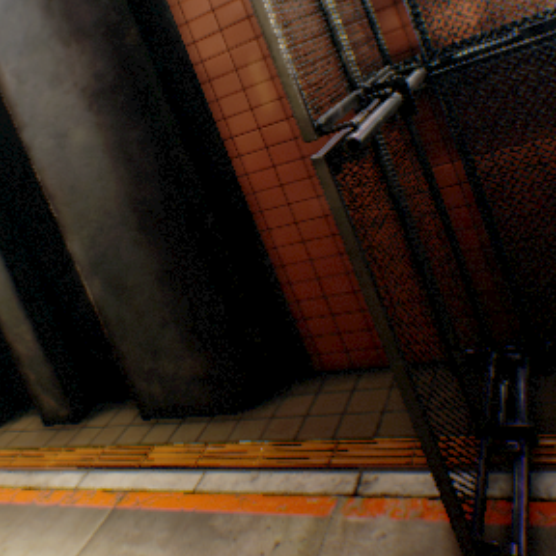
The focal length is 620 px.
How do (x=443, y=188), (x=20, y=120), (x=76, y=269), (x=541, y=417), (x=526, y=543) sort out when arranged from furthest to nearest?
(x=76, y=269) → (x=20, y=120) → (x=443, y=188) → (x=541, y=417) → (x=526, y=543)

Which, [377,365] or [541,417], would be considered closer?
[541,417]

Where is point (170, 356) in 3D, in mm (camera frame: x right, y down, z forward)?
(-1095, 741, 6269)

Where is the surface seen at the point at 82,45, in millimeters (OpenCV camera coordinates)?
(-1746, -2067, 5064)

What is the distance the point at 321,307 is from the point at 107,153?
8.16ft

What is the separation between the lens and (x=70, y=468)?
636 cm

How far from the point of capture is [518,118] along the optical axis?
188 inches

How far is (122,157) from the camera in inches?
214

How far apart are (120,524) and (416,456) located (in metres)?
2.40

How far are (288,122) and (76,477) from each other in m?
3.94

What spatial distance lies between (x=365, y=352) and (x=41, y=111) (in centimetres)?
383

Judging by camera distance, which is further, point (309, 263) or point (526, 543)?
point (309, 263)

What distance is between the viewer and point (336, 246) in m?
5.76

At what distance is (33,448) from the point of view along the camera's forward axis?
696cm

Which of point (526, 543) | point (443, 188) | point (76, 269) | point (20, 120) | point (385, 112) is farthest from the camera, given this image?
point (76, 269)

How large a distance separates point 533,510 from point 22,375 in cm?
600

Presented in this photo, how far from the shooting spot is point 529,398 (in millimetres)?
5095

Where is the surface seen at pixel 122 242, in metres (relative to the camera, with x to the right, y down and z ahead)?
(-1.52, -0.35, 5.86)

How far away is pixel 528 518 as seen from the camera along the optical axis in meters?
4.16

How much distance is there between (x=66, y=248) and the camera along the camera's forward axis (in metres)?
6.66

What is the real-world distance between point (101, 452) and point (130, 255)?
2.03m

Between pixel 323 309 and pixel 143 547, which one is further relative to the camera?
pixel 323 309

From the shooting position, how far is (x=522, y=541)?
3.93m
